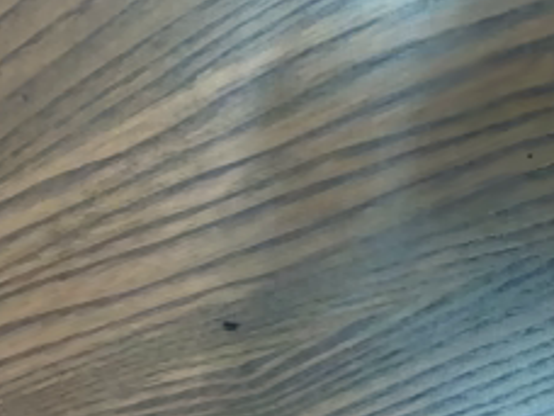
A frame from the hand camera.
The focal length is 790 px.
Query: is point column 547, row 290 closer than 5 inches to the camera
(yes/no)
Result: no
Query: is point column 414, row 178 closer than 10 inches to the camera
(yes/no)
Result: yes
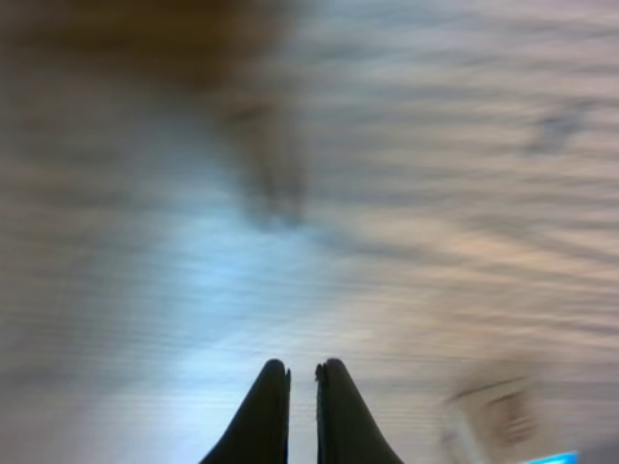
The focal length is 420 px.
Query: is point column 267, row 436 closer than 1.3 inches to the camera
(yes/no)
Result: no
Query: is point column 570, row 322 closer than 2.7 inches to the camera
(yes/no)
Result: no
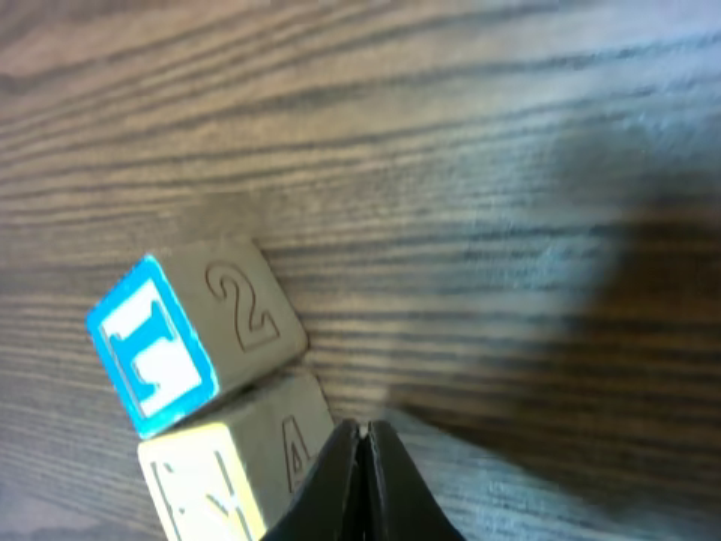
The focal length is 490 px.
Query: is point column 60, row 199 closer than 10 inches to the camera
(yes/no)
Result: yes
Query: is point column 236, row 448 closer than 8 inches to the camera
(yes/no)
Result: yes
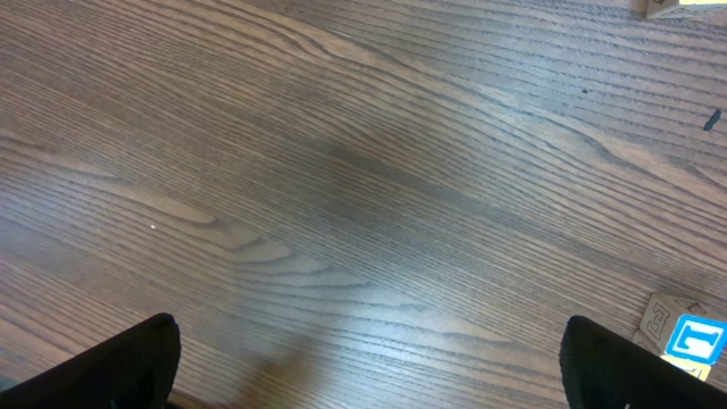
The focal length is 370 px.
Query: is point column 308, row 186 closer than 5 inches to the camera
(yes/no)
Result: no
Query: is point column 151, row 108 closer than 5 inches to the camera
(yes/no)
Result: no
